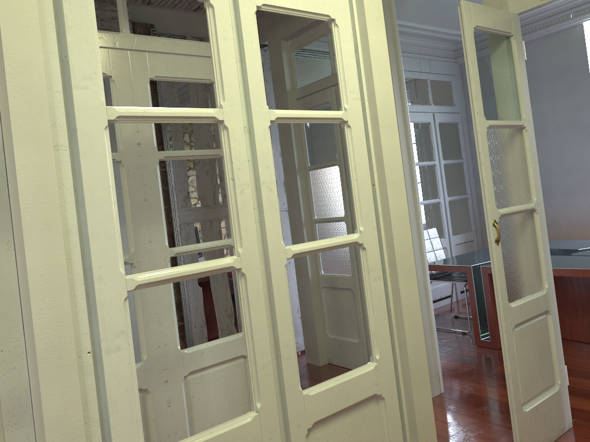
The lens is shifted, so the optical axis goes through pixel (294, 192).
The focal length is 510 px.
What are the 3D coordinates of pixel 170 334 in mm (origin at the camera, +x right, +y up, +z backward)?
(-545, -619, -2229)

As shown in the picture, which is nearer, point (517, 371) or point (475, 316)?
point (517, 371)

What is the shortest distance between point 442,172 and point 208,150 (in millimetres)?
4016

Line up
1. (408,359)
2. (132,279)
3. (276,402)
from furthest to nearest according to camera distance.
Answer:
(408,359) > (276,402) > (132,279)

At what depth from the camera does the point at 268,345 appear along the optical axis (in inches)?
60.0

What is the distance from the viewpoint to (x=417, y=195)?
3.31m

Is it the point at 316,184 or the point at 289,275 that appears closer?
the point at 316,184

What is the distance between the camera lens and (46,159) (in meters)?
1.16

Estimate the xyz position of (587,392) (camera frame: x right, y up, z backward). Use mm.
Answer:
(1744, -1193, -3043)

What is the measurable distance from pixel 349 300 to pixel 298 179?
104 centimetres

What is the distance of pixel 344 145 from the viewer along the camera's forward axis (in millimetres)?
3796

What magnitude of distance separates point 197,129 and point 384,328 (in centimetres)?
273

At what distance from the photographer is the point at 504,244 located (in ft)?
8.02

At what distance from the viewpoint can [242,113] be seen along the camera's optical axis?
1570mm

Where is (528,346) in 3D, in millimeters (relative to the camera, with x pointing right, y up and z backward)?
(1139, -753, -2488)

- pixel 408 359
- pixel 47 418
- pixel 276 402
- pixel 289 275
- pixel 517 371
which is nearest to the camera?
pixel 47 418

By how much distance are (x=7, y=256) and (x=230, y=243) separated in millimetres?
945

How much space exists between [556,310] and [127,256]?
2160mm

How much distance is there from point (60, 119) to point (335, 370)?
3.26 metres

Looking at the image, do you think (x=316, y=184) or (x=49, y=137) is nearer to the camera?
(x=49, y=137)

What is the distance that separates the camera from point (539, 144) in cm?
557

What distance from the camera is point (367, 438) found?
1.75 metres

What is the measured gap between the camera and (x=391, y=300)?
1861 mm
